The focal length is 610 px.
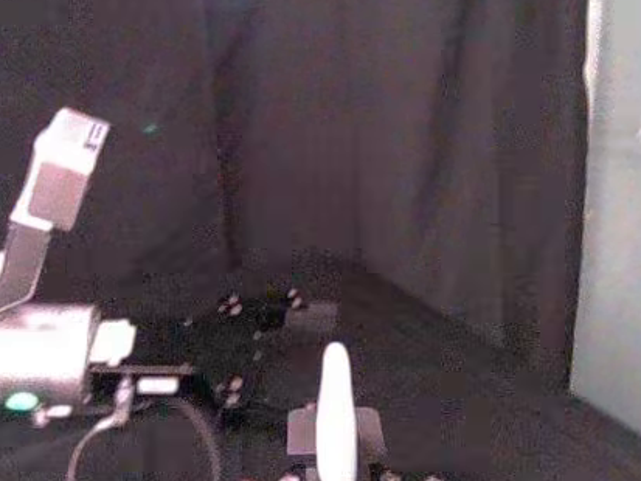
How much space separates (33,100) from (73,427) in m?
0.381

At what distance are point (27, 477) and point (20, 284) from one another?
0.197 meters

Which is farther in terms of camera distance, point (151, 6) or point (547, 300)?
point (547, 300)

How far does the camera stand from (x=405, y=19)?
30.13 inches

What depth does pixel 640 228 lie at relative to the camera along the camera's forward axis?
0.779 metres

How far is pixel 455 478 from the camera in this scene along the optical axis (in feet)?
1.453

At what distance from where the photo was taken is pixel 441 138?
0.824 m

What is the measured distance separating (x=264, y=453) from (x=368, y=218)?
456 mm

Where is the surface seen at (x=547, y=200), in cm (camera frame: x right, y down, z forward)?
(29.8, -5.3, 81.8)

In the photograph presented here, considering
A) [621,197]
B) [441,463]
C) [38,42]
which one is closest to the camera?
[441,463]

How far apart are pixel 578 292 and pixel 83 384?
70.4cm

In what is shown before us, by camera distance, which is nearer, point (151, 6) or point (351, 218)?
point (151, 6)

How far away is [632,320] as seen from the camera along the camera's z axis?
81.0 cm

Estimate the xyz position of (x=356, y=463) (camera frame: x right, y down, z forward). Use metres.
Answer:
(0.008, 0.050, 0.143)

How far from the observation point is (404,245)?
2.865 feet

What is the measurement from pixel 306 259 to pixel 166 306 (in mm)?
218

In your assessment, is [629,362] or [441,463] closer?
[441,463]

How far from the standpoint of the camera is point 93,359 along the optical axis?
34.4 centimetres

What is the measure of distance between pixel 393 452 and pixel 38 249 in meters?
0.302

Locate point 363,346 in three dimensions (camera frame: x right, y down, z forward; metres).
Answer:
(0.043, 0.106, 0.624)

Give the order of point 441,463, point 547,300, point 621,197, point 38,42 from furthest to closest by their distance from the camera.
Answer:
1. point 547,300
2. point 621,197
3. point 38,42
4. point 441,463

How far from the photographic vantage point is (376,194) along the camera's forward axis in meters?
0.846

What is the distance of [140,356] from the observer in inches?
13.90
